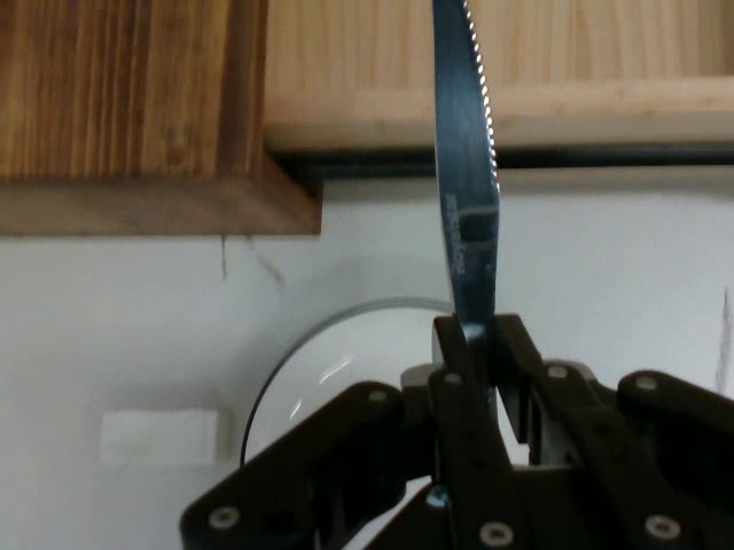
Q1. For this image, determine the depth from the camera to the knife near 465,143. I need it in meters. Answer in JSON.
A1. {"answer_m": 0.181}

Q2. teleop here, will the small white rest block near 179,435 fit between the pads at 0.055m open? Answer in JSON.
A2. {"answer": true}

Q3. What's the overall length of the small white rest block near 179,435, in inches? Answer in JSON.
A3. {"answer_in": 2.9}

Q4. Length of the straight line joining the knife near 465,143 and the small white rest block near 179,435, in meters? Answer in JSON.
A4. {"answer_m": 0.294}

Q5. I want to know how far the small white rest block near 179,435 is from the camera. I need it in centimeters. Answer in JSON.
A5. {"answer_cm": 40.8}

